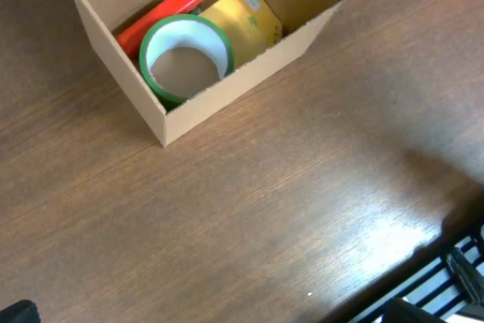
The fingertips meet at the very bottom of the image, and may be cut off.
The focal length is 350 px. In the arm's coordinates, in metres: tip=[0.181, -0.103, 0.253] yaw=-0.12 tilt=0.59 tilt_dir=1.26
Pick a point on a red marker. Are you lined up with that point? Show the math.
Red marker: at (130, 37)
Going straight down, the gripper lands at: (181, 257)
Error right in the image ≈ -0.057 m
Error up in the image ≈ 0.216 m
Image right, in the arm's axes = (cos(yaw), sin(yaw)) = (cos(-0.12), sin(-0.12)) = (0.993, -0.120)
Image up, in the arm's axes = (-sin(yaw), cos(yaw)) = (0.120, 0.993)
Move = error right × image right + error up × image up = -0.057 × (0.993, -0.120) + 0.216 × (0.120, 0.993) = (-0.031, 0.221) m
New position = tip + move = (0.181, -0.103) + (-0.031, 0.221) = (0.150, 0.118) m
Distance to move = √((-0.031)² + 0.221²) = 0.223 m
Lined up (within 0.02 m)? 0.223 ≥ 0.02, so no
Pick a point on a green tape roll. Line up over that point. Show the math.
Green tape roll: at (189, 31)
Going straight down, the gripper lands at: (181, 257)
Error right in the image ≈ 0.001 m
Error up in the image ≈ 0.226 m
Image right, in the arm's axes = (cos(yaw), sin(yaw)) = (cos(-0.12), sin(-0.12)) = (0.993, -0.120)
Image up, in the arm's axes = (-sin(yaw), cos(yaw)) = (0.120, 0.993)
Move = error right × image right + error up × image up = 0.001 × (0.993, -0.120) + 0.226 × (0.120, 0.993) = (0.028, 0.224) m
New position = tip + move = (0.181, -0.103) + (0.028, 0.224) = (0.209, 0.121) m
Distance to move = √(0.028² + 0.224²) = 0.226 m
Lined up already (within 0.02 m)? 0.226 ≥ 0.02, so no
